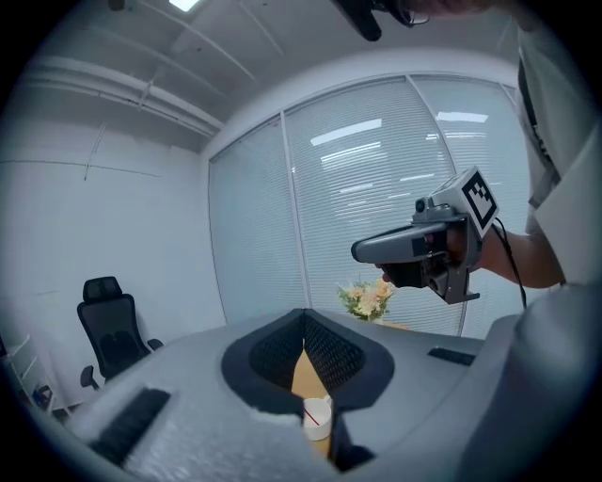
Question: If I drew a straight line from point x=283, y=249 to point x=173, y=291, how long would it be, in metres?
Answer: ~1.345m

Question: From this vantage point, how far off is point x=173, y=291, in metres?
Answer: ~1.183m

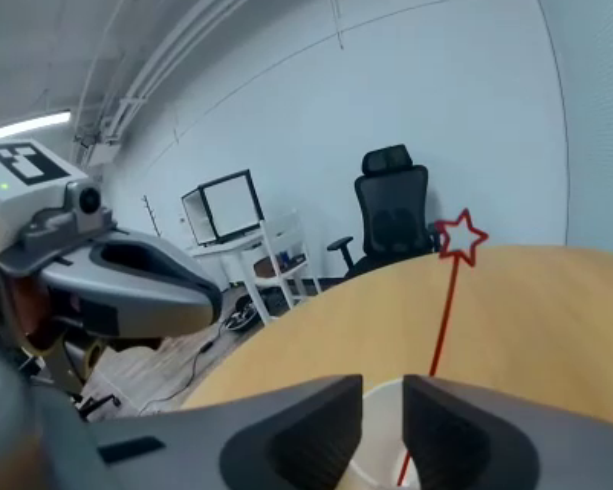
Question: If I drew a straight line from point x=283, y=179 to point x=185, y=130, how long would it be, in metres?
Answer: ~1.737m

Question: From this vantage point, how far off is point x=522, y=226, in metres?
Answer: ~1.148m

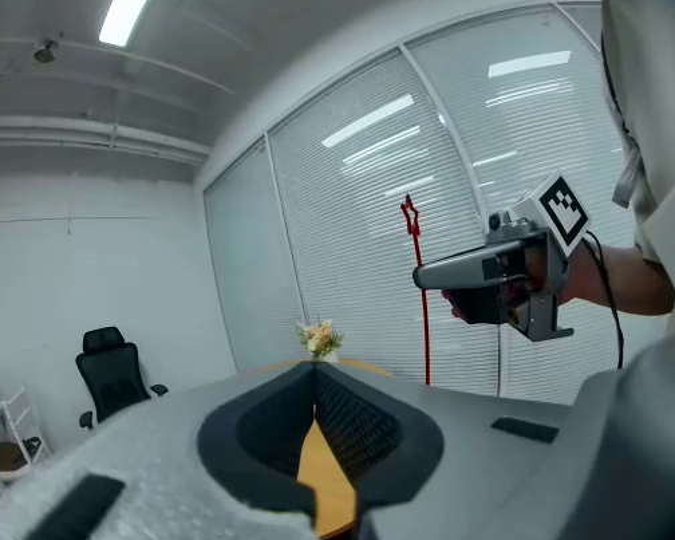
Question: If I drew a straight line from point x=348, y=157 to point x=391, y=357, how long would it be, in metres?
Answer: ~1.184m

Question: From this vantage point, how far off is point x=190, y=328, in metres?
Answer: ~1.769m

